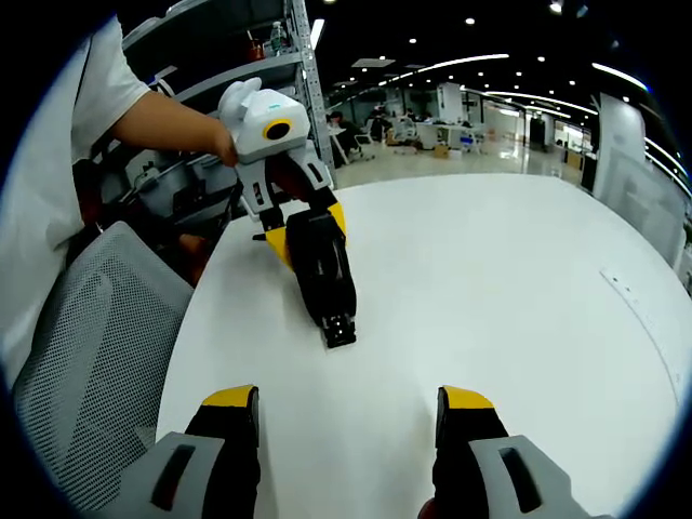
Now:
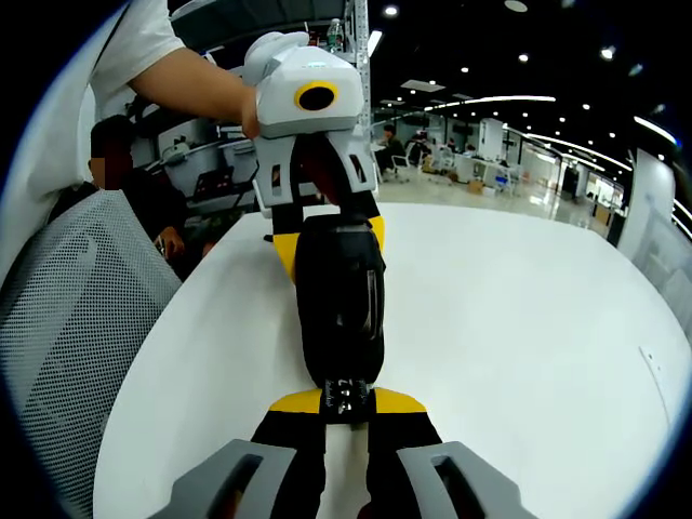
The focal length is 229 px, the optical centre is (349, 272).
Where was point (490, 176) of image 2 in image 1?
[454, 139]
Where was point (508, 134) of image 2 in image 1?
[467, 95]
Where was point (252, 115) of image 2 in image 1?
[229, 147]
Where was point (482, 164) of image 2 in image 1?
[445, 129]
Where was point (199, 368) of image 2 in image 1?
[228, 342]
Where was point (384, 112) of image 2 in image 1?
[339, 95]
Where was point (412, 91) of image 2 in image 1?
[364, 69]
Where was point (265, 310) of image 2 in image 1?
[268, 289]
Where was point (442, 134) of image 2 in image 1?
[401, 105]
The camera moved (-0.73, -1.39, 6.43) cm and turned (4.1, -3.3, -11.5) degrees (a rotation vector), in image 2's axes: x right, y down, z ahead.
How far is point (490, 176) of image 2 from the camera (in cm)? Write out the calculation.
Match in image 1: (454, 139)
Lens distortion: too large to triangulate
Depth by eye ≈ 349.5 cm
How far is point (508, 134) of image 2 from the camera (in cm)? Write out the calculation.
Match in image 1: (467, 95)
Lens distortion: too large to triangulate
Depth by eye ≈ 359.8 cm
